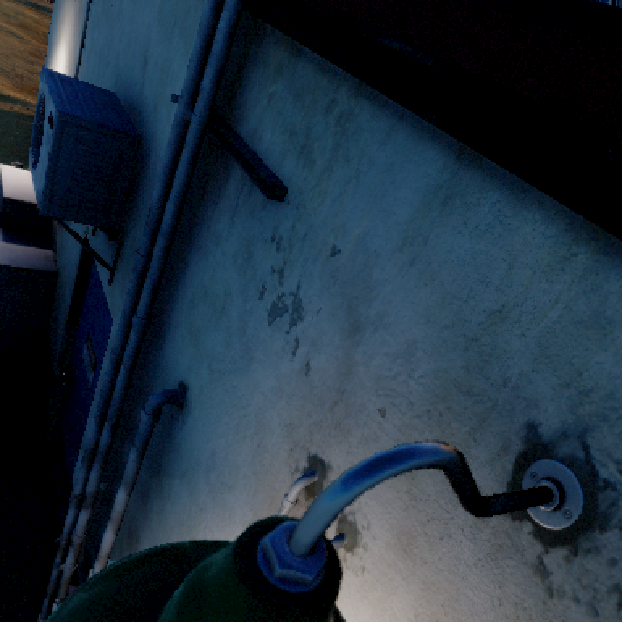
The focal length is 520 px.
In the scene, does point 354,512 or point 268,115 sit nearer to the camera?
point 354,512

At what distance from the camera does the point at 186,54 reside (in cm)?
259

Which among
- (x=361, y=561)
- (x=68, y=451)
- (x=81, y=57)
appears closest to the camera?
(x=361, y=561)

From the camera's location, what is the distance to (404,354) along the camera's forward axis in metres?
1.14

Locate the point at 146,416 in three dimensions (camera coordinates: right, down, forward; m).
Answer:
(-0.66, 0.44, 2.18)

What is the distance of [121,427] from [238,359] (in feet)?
4.58

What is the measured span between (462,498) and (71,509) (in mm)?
3150

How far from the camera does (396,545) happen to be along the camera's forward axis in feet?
3.57

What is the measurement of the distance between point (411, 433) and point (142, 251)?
5.69 ft

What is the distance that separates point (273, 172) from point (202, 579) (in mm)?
1408

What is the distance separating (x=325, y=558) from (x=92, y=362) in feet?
12.1

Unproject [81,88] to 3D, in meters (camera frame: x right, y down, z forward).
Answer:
(-1.25, -1.22, 3.24)

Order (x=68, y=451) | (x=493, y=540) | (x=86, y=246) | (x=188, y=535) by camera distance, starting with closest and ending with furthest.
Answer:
(x=493, y=540)
(x=188, y=535)
(x=86, y=246)
(x=68, y=451)

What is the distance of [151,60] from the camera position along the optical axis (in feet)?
10.1

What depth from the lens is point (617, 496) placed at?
711 millimetres

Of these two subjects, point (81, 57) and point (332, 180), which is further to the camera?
point (81, 57)

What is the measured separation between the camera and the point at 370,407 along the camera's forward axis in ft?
4.00

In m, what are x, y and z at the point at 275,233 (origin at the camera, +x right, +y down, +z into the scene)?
(-0.10, -0.24, 1.71)

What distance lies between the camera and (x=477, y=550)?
2.98ft

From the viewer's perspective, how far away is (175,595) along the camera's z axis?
59 cm

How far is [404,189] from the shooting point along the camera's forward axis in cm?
121

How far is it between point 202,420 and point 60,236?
3.54 m

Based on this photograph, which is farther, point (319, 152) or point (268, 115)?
point (268, 115)
